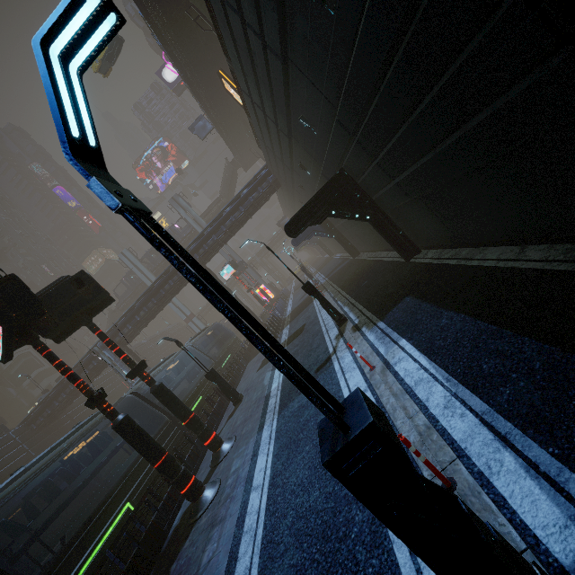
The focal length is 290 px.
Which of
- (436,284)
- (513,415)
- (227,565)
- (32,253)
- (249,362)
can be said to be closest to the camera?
(513,415)

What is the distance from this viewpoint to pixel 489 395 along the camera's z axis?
174 inches

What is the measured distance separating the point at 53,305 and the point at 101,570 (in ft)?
29.2

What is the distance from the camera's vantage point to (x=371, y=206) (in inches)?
480

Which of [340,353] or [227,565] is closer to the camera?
[227,565]

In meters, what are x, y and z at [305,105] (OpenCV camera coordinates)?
(0.69, -6.84, 10.81)

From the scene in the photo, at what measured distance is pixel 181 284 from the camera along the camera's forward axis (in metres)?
30.8

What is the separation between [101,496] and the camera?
10.6 metres

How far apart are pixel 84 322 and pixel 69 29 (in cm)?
1204

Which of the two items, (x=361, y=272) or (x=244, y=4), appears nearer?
(x=244, y=4)

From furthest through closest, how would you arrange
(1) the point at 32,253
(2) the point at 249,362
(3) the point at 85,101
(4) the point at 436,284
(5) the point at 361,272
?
(1) the point at 32,253
(2) the point at 249,362
(5) the point at 361,272
(4) the point at 436,284
(3) the point at 85,101

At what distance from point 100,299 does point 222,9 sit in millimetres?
11481

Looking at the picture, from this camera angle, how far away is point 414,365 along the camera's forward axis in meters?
6.48

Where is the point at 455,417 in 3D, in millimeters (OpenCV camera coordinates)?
(2680, 2076, 4598)

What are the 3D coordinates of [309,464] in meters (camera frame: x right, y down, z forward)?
(0.51, 4.08, 6.64)

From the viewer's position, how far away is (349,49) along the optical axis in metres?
6.60

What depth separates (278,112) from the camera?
13.1 m

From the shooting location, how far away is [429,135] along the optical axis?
6.36 meters

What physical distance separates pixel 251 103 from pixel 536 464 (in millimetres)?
17860

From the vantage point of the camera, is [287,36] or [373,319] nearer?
[287,36]

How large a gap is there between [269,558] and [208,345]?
21.6 meters

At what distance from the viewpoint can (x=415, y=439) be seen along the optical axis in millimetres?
4820

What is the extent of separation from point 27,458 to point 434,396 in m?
42.4
